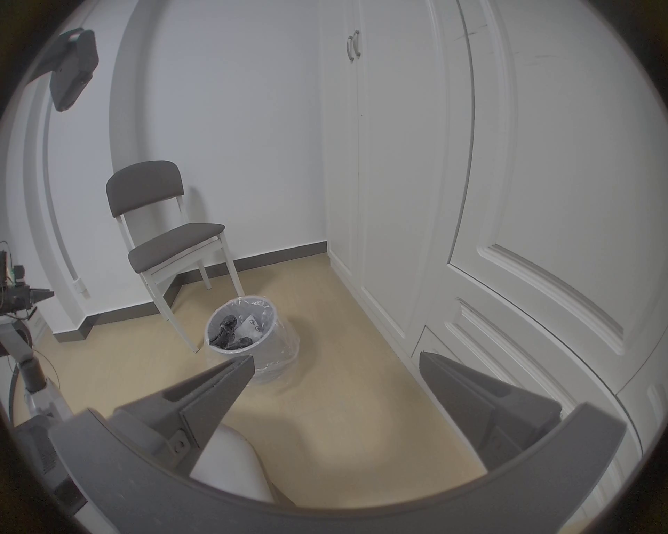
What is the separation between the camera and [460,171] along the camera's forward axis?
0.253 meters

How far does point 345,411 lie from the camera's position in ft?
1.535

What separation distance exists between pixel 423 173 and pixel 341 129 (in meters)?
0.464

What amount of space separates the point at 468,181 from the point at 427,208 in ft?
0.372

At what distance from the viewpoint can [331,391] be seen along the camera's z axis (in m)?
0.528

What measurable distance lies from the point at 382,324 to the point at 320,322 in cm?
27.8

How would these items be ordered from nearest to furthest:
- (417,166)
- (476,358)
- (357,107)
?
(476,358) → (417,166) → (357,107)

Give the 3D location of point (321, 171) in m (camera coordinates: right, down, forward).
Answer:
(-0.078, -0.623, 1.081)

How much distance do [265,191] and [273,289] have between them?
1.955ft

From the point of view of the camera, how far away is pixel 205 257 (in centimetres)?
105.3

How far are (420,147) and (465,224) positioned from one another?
0.192m

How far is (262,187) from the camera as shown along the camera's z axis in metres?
0.998

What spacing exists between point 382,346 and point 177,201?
4.005ft

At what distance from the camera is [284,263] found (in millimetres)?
1266

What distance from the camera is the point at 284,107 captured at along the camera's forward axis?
2.648 feet

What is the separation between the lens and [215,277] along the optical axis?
1.128 meters

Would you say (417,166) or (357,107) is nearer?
(417,166)

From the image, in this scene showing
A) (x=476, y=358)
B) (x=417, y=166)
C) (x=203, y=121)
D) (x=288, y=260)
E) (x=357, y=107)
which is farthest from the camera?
(x=288, y=260)

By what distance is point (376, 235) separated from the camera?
1.890 feet

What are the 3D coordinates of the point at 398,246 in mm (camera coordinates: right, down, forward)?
(178, -60, 482)

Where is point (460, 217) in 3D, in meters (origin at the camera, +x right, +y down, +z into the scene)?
(0.233, -0.095, 0.285)

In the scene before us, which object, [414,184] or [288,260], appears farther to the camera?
[288,260]

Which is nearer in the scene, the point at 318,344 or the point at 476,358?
the point at 476,358
